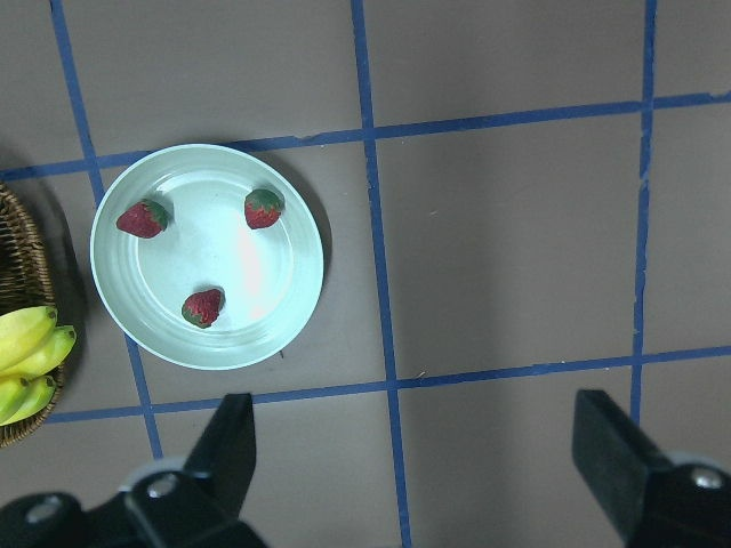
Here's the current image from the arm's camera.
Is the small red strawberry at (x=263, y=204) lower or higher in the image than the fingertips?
higher

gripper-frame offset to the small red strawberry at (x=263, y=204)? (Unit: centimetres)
10.9cm left, then 3.5cm up, then 28.9cm forward

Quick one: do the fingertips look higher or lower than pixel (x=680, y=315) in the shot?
lower

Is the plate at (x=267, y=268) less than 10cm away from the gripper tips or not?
no

